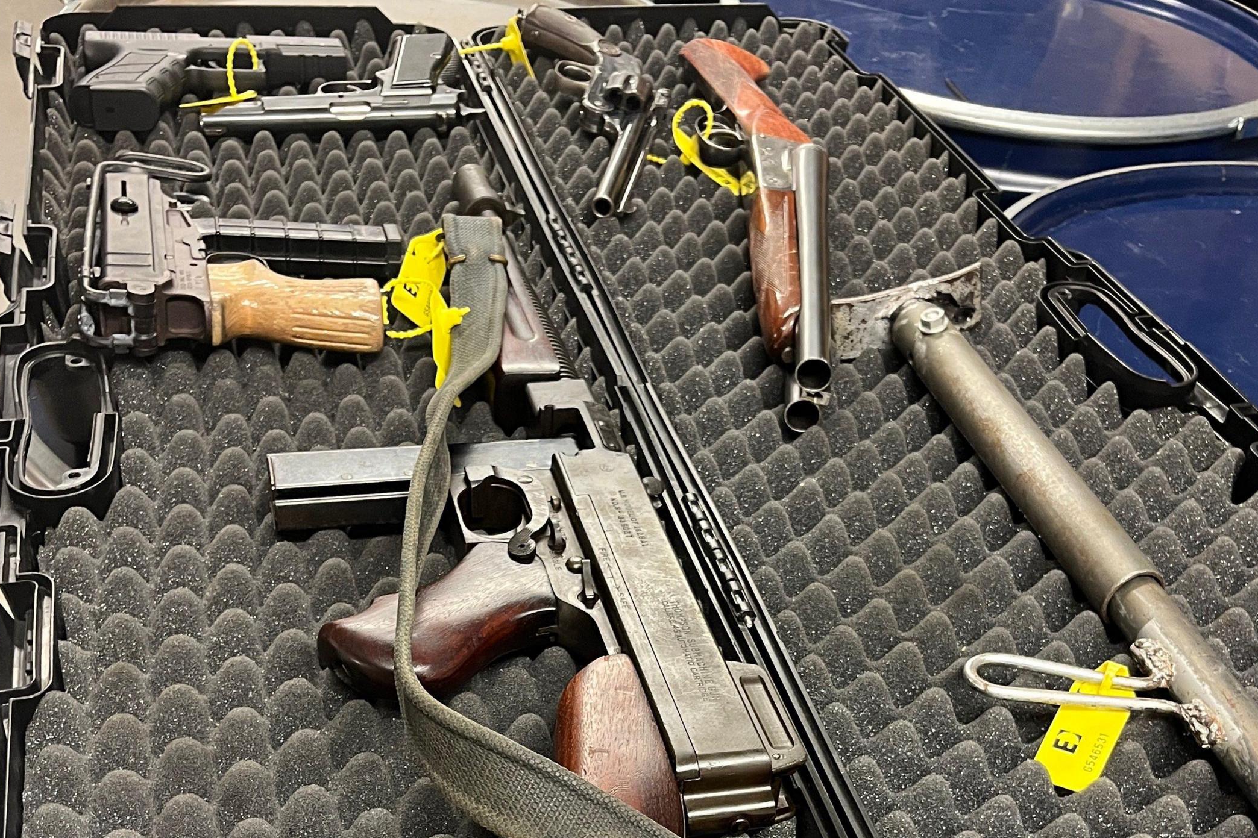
- Between pixel (713,294) and the pistol grip located at (446,624), which is further from where the shot was taken? Format: JSON
- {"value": "pixel (713,294)"}
- The thompson submachine gun located at (565,593) or the yellow zip tie tag located at (425,300): which one is nearer the camera? Format: JSON
- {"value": "thompson submachine gun"}
- Is pixel (1174,714) less than 1.5 meters from the camera? Format: JSON
- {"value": true}
- Please tell me the depth of pixel (730,402) as seen from the camera. Give it in metres. Round it. Format: JSON
- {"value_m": 0.96}
- From the camera, how far is pixel (223,433) in metres? Round it. Format: JSON
- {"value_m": 0.87}
- how far apart the yellow zip tie tag located at (425,300) and the pistol grip located at (446,624)
Give it in metres. Round it. Format: JSON
- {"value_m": 0.29}
